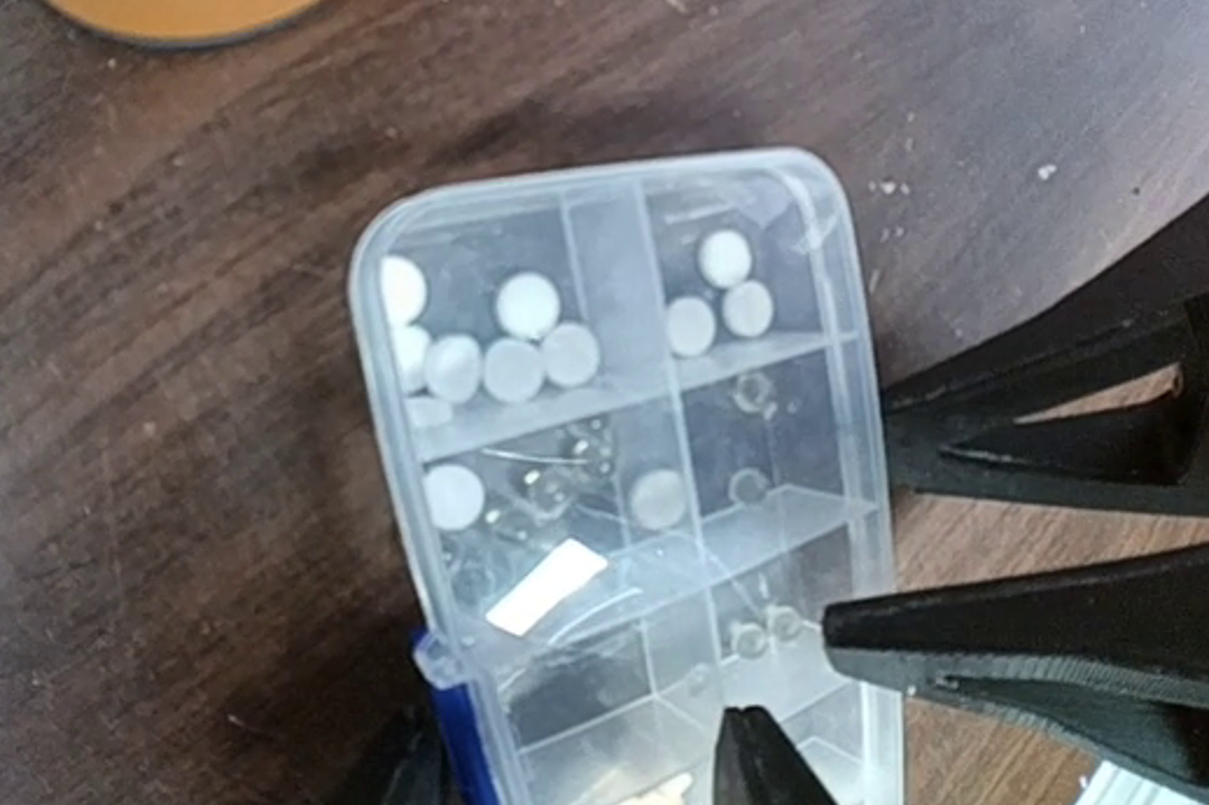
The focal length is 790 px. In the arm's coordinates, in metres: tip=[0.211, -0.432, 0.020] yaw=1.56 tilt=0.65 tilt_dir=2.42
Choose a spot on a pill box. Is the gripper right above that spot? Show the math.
Pill box: pixel (617, 358)
Spot straight below the gripper: (559, 727)
Gap right in the picture ≈ 0.006 m
Gap up in the picture ≈ 0.051 m
Picture right, in the arm's axes = (cos(yaw), sin(yaw)) = (cos(1.56), sin(1.56)) = (0.011, 1.000)
Picture up, in the arm's axes = (-sin(yaw), cos(yaw)) = (-1.000, 0.011)
Move = gap right · picture right + gap up · picture up = 0.006 · (0.011, 1.000) + 0.051 · (-1.000, 0.011) = (-0.051, 0.007) m
Target = tip + move = (0.211, -0.432) + (-0.051, 0.007) = (0.160, -0.425) m
Distance to move = √((-0.051)² + 0.007²) = 0.051 m
Lined up (within 0.02 m)? 0.051 ≥ 0.02, so no
